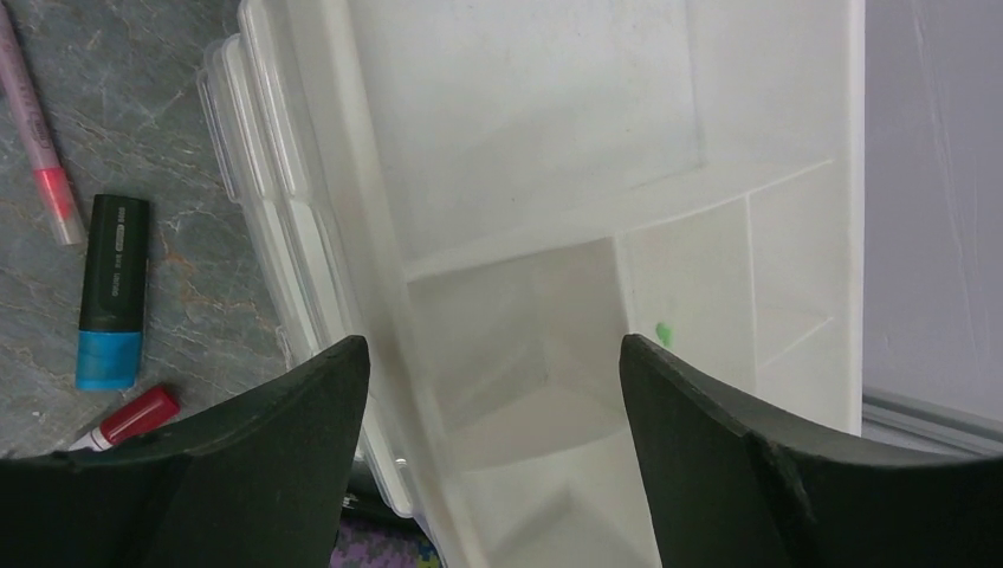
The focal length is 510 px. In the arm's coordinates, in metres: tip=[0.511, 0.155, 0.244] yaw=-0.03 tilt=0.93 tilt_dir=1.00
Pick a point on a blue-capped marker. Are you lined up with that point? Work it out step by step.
Blue-capped marker: at (109, 349)
Spot straight below the gripper: (297, 274)
Offset right in the image ≈ -0.102 m
Offset up in the image ≈ -0.033 m
Image right, in the arm's axes = (cos(yaw), sin(yaw)) = (cos(-0.03), sin(-0.03)) = (1.000, -0.030)
Image up, in the arm's axes = (-sin(yaw), cos(yaw)) = (0.030, 1.000)
Move = offset right × image right + offset up × image up = -0.102 × (1.000, -0.030) + (-0.033) × (0.030, 1.000) = (-0.103, -0.030) m
Target = tip + move = (0.511, 0.155) + (-0.103, -0.030) = (0.408, 0.125) m
Length of the move = √((-0.103)² + (-0.030)²) = 0.107 m
Lined up (within 0.02 m)? 0.107 ≥ 0.02, so no
